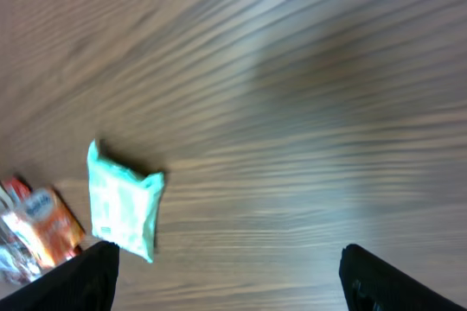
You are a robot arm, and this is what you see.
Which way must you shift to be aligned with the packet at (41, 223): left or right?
Left for the packet at (41, 223).
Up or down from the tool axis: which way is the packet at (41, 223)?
Move down.
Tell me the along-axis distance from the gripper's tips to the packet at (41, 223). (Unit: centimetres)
Roughly 16.9cm.
